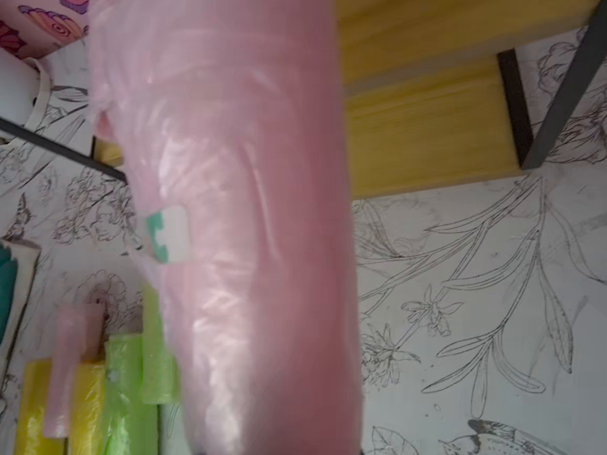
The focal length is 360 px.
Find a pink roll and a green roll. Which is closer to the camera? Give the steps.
Pink roll: pixel (79, 318), depth ≈ 42.3 cm
Green roll: pixel (128, 449), depth ≈ 35.2 cm
Depths: 35.2 < 42.3
Closer: green roll
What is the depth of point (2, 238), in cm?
60.8
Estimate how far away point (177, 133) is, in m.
0.064
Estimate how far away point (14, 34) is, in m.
0.665
